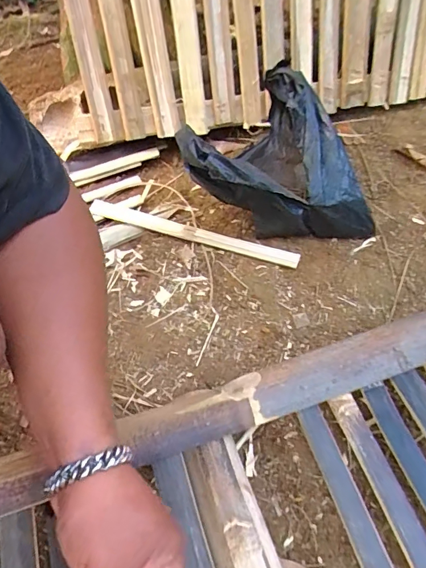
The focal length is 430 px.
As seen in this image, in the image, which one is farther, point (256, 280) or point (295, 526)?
point (256, 280)

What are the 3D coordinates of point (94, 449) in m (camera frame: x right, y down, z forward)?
(-0.080, 0.111, 0.287)

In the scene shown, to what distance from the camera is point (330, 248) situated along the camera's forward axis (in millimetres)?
594

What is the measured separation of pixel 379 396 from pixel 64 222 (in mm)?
328

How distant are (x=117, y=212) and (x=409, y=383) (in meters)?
0.45

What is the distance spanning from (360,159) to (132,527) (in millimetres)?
650

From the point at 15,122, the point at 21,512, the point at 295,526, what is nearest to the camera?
the point at 15,122

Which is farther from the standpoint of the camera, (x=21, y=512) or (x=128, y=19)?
(x=128, y=19)

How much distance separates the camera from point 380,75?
2.367 ft

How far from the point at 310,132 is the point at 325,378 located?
316 mm

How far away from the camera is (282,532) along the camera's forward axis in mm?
412

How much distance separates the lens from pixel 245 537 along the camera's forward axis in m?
0.35

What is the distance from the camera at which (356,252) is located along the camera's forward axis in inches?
23.23

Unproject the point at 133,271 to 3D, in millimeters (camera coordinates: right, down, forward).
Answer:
(-110, -17, 590)

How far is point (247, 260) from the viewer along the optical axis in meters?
0.58

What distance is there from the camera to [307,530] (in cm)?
41.3

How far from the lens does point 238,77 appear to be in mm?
681

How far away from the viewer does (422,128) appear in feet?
2.47

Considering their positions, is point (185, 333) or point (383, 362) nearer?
point (383, 362)

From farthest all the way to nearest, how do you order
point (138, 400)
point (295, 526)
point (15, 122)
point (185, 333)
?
point (185, 333), point (138, 400), point (295, 526), point (15, 122)

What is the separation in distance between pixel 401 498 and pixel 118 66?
0.64 m

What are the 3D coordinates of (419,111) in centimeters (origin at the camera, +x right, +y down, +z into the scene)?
(37.5, -31.3, 77.5)

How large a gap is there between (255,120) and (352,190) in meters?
0.25
